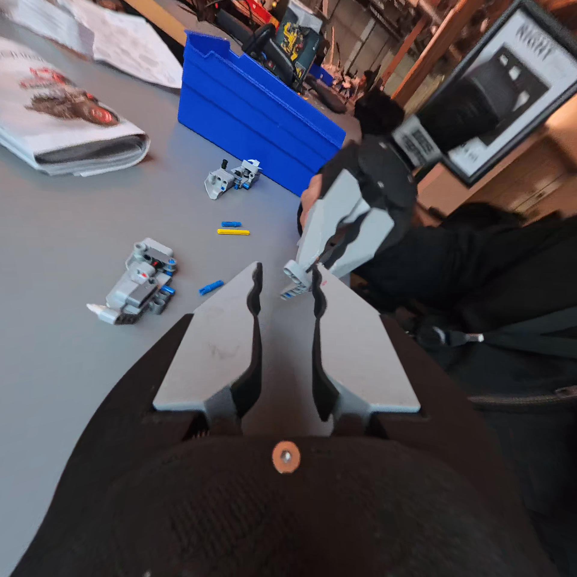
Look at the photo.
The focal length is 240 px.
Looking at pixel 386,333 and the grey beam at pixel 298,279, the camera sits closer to pixel 386,333.
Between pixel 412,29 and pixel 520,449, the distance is 6.983 m.
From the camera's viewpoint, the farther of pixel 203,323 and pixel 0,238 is pixel 0,238.
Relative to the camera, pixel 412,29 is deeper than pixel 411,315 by 4.209 m.
